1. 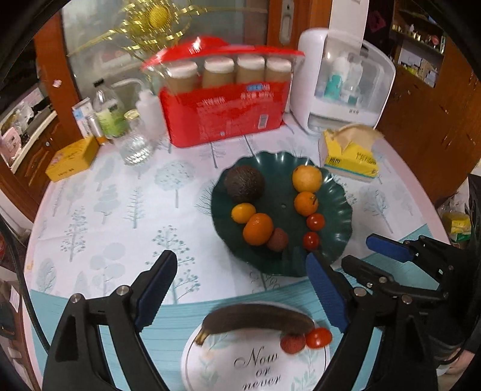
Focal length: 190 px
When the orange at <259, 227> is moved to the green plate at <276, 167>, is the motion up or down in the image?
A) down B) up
B
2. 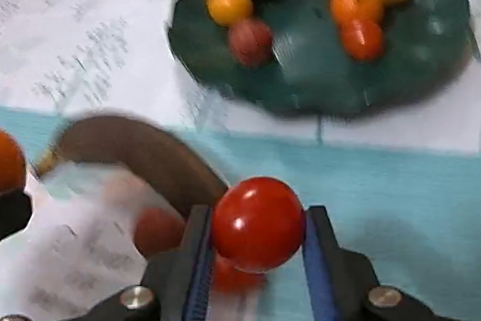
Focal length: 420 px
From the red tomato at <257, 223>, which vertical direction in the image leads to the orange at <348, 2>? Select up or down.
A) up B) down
A
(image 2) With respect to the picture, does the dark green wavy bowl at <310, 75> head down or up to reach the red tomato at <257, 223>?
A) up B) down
B
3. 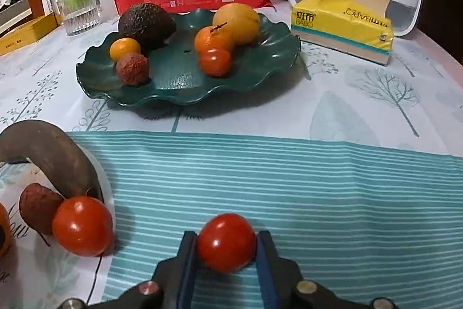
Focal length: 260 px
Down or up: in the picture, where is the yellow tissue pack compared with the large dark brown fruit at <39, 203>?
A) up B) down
A
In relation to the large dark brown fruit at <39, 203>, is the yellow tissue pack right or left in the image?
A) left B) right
B
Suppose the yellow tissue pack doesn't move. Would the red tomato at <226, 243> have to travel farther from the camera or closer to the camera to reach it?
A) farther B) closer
A
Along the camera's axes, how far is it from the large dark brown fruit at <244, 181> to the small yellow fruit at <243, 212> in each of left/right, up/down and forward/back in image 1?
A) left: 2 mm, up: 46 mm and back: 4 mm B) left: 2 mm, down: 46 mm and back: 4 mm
B
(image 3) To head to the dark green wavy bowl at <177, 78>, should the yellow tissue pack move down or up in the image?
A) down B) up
A
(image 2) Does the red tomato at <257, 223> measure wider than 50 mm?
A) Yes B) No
B
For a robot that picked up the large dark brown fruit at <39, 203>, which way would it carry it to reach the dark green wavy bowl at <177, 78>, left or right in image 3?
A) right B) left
A
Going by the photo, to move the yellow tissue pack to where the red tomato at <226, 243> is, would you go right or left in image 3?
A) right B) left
B
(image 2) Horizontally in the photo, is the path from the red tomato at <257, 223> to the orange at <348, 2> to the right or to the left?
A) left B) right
B
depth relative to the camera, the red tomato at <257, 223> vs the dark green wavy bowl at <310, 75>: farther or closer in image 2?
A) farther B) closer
B
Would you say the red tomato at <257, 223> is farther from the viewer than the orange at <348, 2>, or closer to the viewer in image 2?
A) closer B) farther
A
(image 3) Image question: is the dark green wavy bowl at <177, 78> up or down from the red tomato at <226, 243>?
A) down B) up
B
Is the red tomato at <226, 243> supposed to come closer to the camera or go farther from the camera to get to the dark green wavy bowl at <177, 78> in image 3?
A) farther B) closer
A
